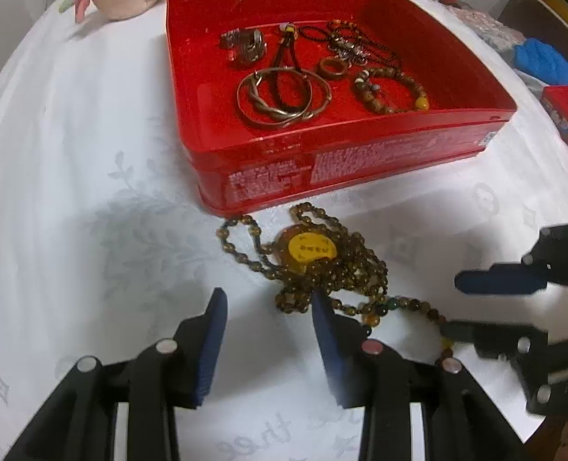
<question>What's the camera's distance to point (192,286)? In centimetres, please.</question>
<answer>15.0 cm</answer>
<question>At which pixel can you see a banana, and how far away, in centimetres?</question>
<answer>I can't tell, because I don't see any banana.</answer>
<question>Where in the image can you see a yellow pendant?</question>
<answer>(308,249)</answer>
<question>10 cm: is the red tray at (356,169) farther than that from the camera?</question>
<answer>yes</answer>
